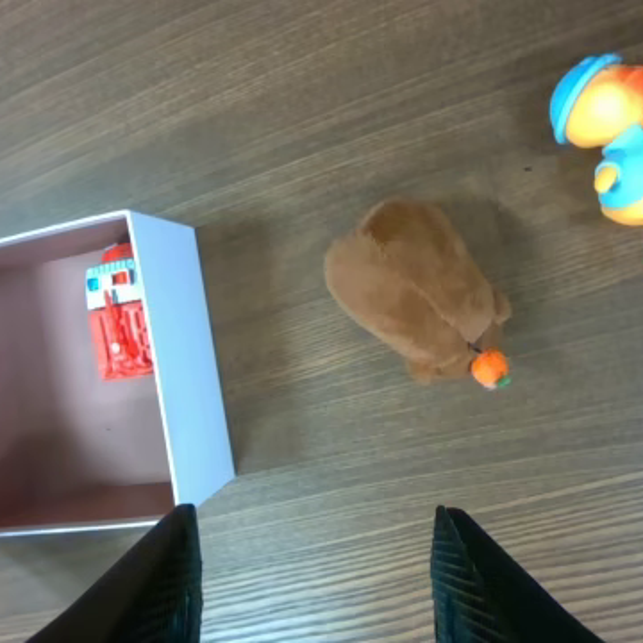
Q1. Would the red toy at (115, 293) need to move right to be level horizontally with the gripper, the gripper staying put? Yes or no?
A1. yes

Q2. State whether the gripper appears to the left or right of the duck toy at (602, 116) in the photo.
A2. left

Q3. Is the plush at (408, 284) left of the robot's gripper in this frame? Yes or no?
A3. no

